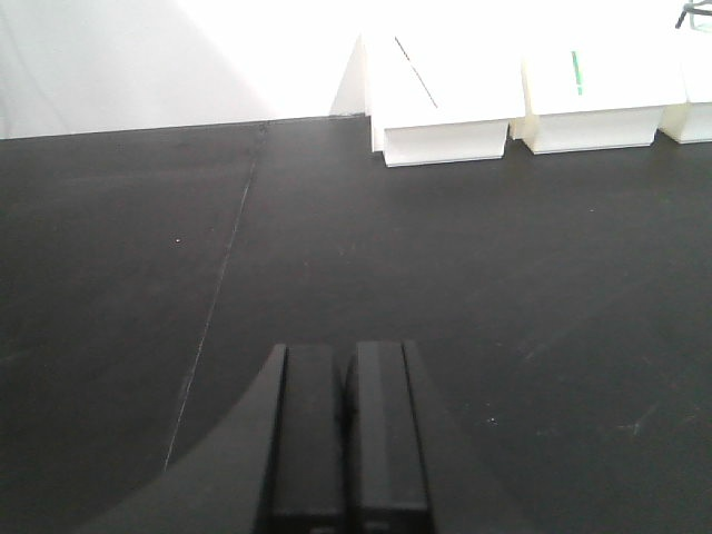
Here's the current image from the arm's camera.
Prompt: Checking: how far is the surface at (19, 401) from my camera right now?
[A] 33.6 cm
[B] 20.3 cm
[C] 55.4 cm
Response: A

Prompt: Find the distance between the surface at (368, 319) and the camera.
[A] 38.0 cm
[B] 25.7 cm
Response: A

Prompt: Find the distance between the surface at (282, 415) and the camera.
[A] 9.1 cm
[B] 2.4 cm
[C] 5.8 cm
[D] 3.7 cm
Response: A

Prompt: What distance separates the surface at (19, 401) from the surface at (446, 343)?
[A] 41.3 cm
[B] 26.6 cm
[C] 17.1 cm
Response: B

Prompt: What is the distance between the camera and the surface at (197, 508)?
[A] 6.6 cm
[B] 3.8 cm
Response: A

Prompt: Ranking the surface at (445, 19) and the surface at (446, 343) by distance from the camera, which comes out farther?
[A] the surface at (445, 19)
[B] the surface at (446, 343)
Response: A

